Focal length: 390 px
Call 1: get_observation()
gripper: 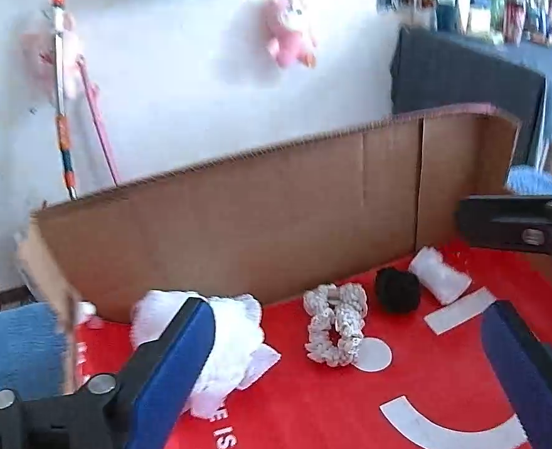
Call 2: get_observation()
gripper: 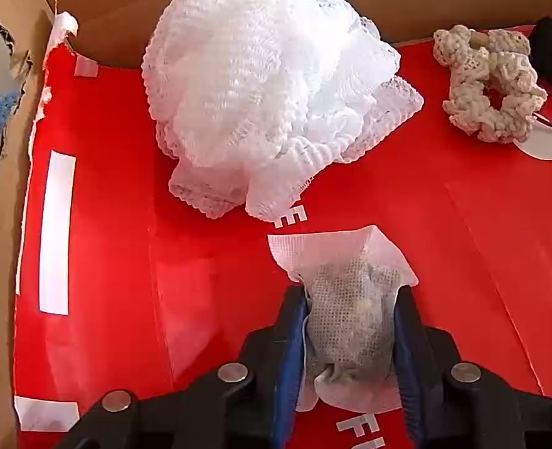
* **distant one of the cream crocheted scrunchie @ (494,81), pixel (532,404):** the cream crocheted scrunchie @ (494,81)
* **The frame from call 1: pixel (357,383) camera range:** 0.255 metres
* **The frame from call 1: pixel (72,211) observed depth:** 0.229 metres
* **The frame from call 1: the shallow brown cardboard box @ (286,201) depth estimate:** 0.271 metres
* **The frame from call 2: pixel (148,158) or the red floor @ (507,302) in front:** the red floor @ (507,302)
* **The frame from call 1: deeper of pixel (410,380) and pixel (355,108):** pixel (355,108)
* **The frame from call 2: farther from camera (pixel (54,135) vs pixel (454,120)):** pixel (454,120)
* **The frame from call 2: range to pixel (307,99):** 0.108 metres
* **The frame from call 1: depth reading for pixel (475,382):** 0.236 metres
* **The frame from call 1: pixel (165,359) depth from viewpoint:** 0.092 metres
